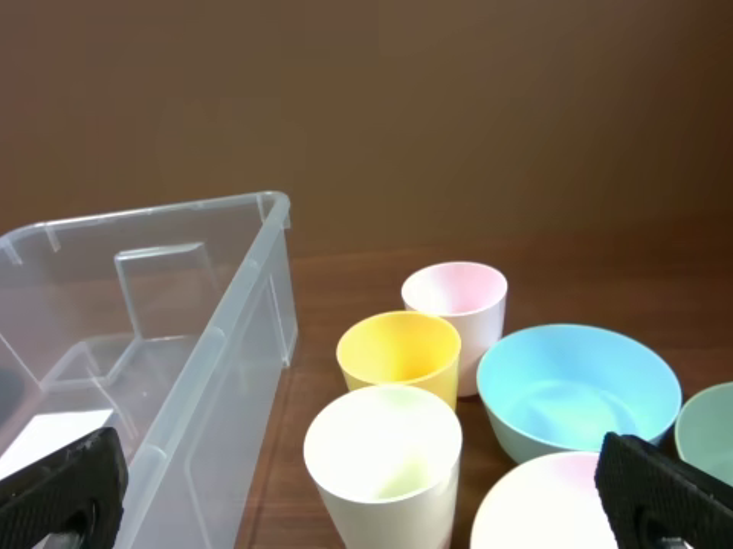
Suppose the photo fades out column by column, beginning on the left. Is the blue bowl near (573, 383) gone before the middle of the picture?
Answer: no
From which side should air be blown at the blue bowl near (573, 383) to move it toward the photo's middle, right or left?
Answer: right
